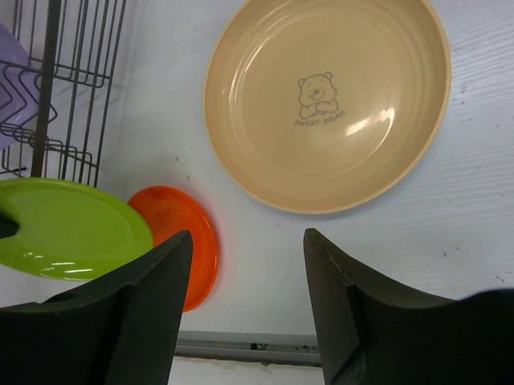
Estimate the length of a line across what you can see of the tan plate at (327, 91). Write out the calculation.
Real span: about 19.5 cm
Edge pixels: (204, 106), (445, 106)
Apparent span = 445 - 204 = 241 px
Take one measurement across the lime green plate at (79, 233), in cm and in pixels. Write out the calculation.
Real span: about 11.3 cm
Edge pixels: (19, 228), (148, 228)
Apparent span = 148 - 19 = 129 px
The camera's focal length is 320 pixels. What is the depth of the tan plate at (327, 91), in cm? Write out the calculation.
Depth = focal length * real span / apparent span = 320 * 19.5 / 241 = 25.9 cm
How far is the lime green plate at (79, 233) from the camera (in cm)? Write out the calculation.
Depth = focal length * real span / apparent span = 320 * 11.3 / 129 = 28.0 cm
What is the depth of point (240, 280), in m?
0.347
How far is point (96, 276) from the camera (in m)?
0.331
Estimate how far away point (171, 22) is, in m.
0.360
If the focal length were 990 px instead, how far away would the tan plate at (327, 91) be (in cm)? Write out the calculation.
Depth = focal length * real span / apparent span = 990 * 19.5 / 241 = 80.1 cm
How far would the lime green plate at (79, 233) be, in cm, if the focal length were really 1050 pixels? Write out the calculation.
Depth = focal length * real span / apparent span = 1050 * 11.3 / 129 = 92.0 cm
